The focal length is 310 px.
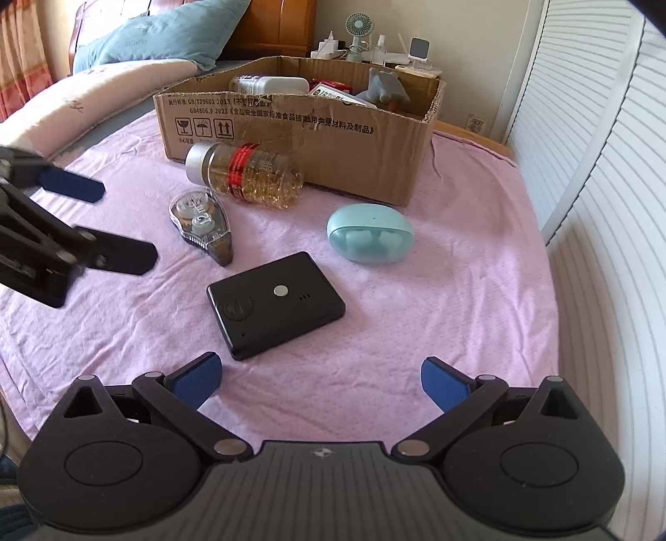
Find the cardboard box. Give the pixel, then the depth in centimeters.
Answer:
(333, 145), 21.0 centimeters

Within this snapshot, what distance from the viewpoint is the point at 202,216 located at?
204 millimetres

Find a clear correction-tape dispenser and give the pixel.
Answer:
[201, 225]

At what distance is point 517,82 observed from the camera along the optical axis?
0.832 meters

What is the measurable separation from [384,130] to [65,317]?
25.2 centimetres

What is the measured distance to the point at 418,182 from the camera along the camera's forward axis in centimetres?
27.3

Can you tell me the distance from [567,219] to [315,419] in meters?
0.586

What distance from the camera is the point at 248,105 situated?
20.6 cm

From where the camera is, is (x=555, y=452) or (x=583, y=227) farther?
(x=583, y=227)

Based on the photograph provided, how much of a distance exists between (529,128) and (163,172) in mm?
1068

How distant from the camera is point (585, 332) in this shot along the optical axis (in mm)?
325

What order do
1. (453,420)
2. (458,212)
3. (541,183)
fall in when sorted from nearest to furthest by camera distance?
(453,420) < (458,212) < (541,183)

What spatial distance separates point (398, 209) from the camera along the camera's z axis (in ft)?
0.781

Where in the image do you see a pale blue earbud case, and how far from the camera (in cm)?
(371, 233), 19.1 cm

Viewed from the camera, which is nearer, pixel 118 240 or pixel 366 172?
pixel 118 240

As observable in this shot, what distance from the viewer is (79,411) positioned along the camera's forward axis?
6.3 centimetres

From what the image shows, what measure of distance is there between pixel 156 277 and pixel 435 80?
398 mm

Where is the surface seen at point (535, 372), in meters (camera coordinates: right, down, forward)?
(0.126, 0.051, 0.147)

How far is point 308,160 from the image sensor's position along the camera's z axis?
22.7 cm

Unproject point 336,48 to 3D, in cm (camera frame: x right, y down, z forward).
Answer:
(5.2, -86.6, 88.6)
